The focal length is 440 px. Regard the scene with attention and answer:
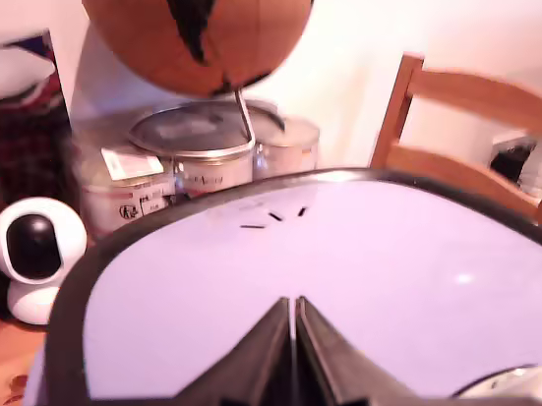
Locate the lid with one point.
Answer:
(369, 288)

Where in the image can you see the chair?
(476,120)

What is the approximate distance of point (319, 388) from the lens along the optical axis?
89mm

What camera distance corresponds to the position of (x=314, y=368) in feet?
0.304

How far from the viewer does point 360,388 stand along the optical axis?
0.080 meters

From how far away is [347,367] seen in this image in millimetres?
88

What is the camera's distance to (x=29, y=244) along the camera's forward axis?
39.2 cm

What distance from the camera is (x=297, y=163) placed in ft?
1.818

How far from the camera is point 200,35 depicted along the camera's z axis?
1.380 feet

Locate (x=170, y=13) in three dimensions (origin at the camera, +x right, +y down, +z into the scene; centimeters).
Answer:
(-8.9, -17.0, 40.1)

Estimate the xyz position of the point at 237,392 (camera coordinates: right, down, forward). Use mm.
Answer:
(-6, 34, 80)

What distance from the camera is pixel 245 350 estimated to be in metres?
0.097
